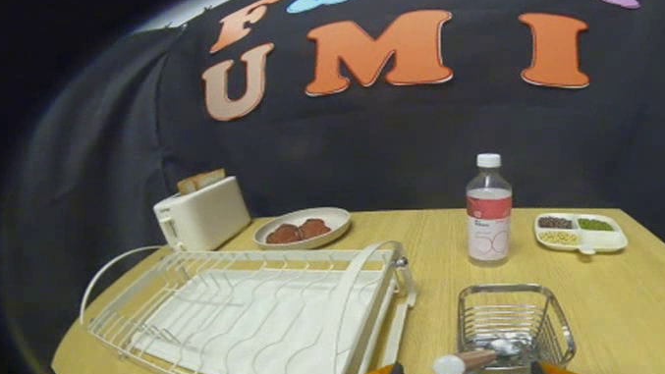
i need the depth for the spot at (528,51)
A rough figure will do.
52 cm.
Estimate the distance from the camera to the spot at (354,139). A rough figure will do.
72 cm.
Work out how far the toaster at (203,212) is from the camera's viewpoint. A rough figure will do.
66 cm.
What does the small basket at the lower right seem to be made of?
It seems to be made of metal wire.
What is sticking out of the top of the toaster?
Slices of bread
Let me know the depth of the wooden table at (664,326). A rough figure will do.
18 cm.
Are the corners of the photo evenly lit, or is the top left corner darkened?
The top left is darkened
